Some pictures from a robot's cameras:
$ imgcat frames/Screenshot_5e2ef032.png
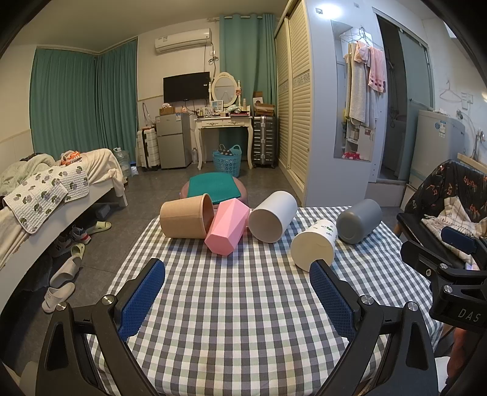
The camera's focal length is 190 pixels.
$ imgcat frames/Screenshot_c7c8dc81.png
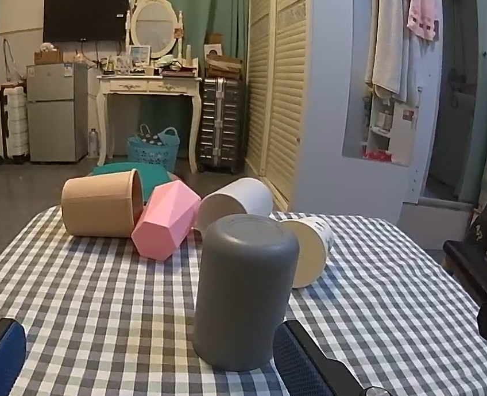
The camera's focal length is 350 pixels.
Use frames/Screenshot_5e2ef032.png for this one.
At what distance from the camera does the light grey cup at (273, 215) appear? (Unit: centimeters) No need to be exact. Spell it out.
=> thirty-one centimetres
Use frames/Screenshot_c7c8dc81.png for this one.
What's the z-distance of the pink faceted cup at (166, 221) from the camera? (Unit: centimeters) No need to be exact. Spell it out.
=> thirty-seven centimetres
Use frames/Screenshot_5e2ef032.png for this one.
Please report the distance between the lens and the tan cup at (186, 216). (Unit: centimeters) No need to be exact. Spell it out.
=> thirty-two centimetres
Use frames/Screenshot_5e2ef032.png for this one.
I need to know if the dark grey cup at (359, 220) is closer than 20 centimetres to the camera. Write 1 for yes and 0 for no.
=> 0
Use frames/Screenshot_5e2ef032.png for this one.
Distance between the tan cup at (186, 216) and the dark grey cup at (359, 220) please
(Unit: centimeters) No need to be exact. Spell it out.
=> thirty-one centimetres
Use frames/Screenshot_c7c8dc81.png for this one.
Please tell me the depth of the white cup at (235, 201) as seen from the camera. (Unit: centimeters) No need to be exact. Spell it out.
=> forty-one centimetres
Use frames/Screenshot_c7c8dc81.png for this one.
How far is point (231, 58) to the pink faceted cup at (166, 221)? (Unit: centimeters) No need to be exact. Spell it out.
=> two hundred forty centimetres
